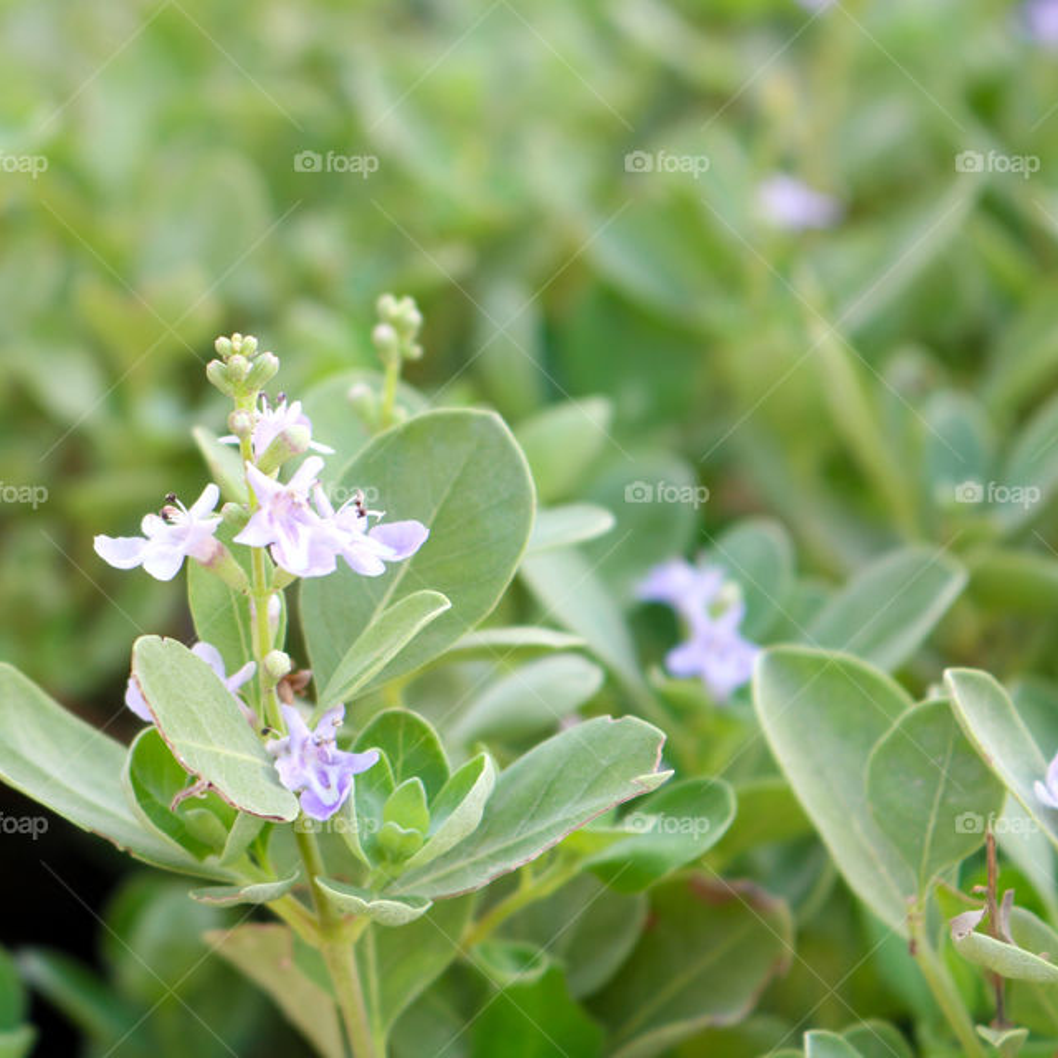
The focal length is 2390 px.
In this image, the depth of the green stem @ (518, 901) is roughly 0.377 metres.
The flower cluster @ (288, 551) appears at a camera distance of 0.328 metres.
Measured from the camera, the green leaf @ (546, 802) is 0.347 metres away.
